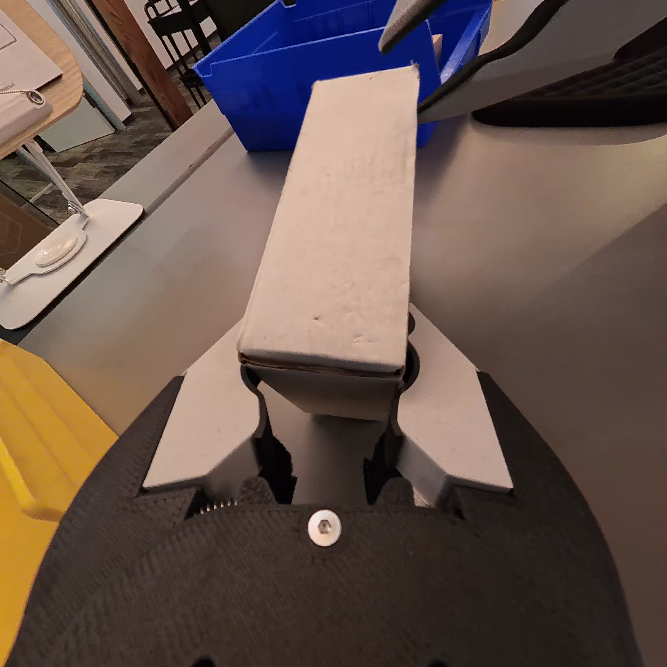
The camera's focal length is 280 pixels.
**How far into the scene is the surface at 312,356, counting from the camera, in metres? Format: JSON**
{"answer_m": 0.08}

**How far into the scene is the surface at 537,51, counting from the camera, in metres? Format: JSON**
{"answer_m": 0.09}

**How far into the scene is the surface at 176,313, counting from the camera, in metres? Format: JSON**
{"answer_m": 0.27}

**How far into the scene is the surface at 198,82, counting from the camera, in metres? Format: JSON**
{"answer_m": 1.91}

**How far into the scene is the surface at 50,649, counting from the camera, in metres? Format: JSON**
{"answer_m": 0.04}

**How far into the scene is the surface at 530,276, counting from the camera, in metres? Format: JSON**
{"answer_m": 0.20}

